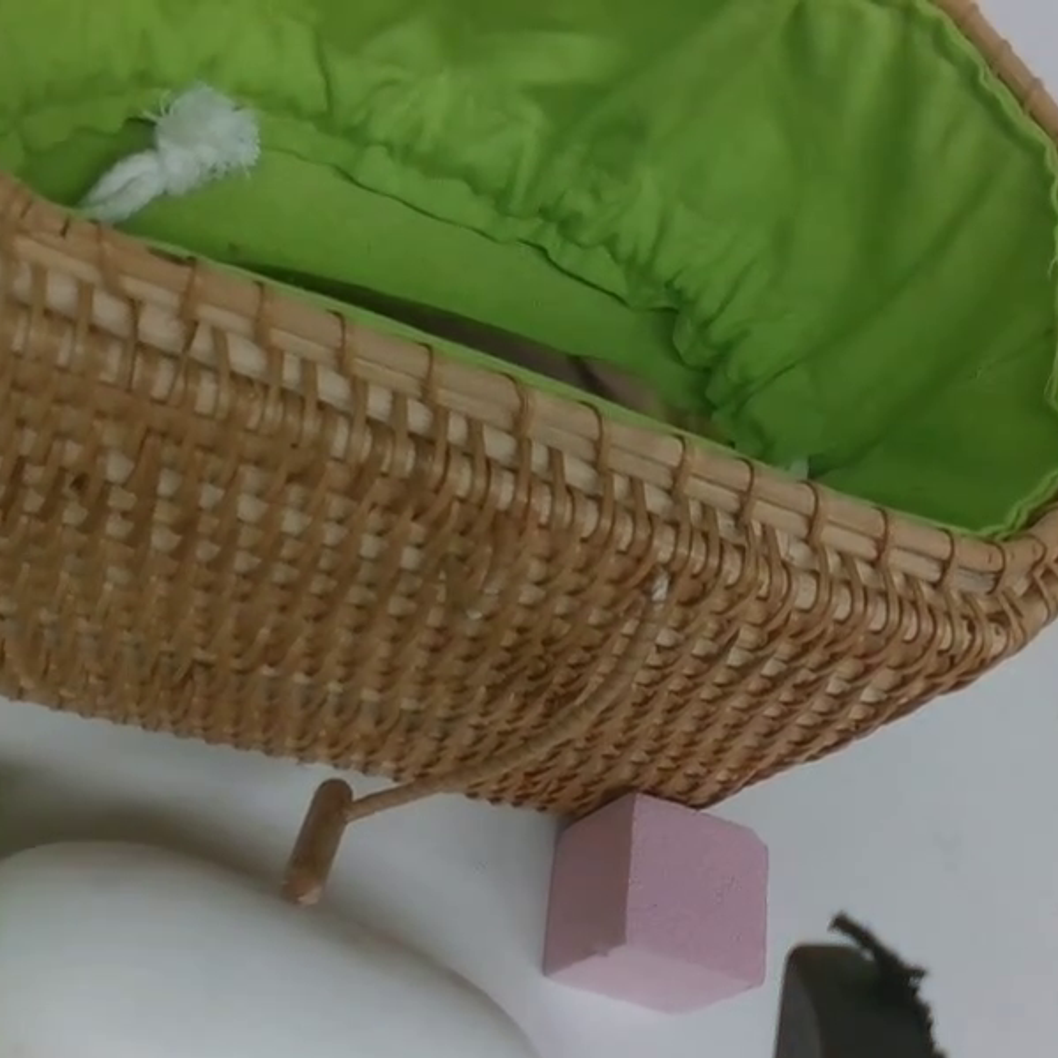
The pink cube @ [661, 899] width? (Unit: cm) Around 4.8 cm, I'd say.
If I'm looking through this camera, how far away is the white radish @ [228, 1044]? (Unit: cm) I'd say 27.0 cm.
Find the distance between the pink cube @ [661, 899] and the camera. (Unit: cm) Estimated at 34.2 cm.
